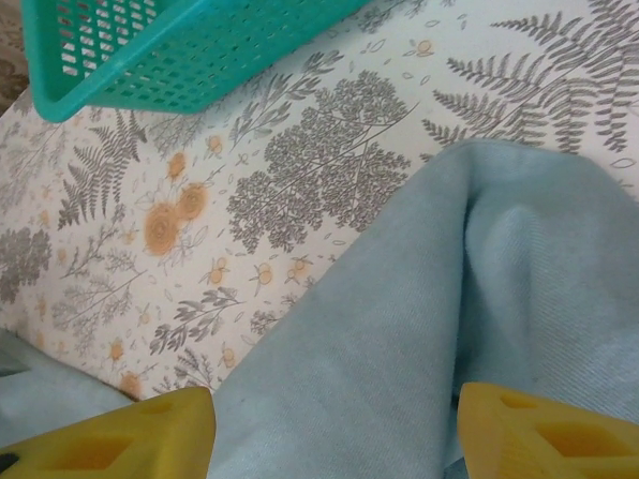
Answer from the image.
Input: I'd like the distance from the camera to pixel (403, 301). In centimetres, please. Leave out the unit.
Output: 19.3
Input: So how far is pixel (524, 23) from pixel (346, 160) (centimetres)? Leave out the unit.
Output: 12.6
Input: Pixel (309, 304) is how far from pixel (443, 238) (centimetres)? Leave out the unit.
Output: 7.8
